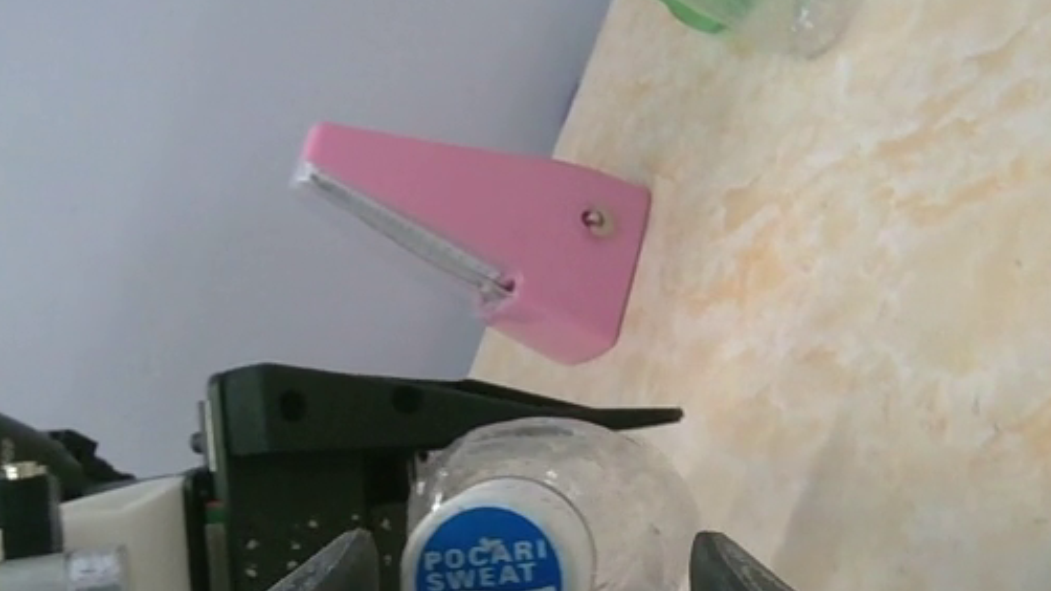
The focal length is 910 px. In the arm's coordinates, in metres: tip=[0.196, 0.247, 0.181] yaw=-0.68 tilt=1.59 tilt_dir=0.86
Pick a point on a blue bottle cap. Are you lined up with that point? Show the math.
Blue bottle cap: at (501, 556)
Where the gripper would land if it went straight down: (535, 546)
Error right in the image: about -0.001 m
Error up in the image: about -0.003 m
Image right, in the arm's axes = (cos(yaw), sin(yaw)) = (cos(-0.68), sin(-0.68)) = (0.778, -0.629)
Image up, in the arm's axes = (-sin(yaw), cos(yaw)) = (0.629, 0.778)
Move = error right * image right + error up * image up = -0.001 * (0.778, -0.629) + (-0.003) * (0.629, 0.778) = (-0.003, -0.002) m
Target = tip + move = (0.196, 0.247) + (-0.003, -0.002) = (0.193, 0.245) m
Length of the move = sqrt((-0.003)^2 + (-0.002)^2) = 0.004 m
Lined up (within 0.02 m)? 0.004 < 0.02, so yes
